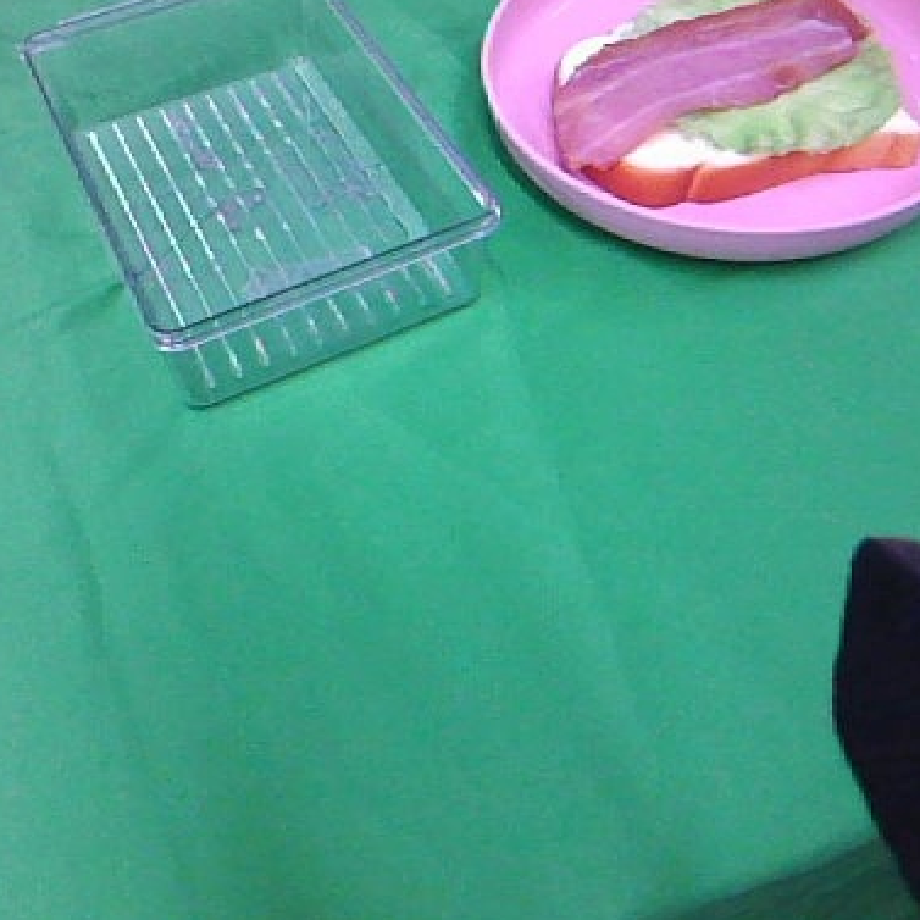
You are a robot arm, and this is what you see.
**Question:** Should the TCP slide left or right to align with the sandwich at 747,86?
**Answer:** right

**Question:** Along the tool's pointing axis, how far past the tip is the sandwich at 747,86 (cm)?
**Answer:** 39.7 centimeters

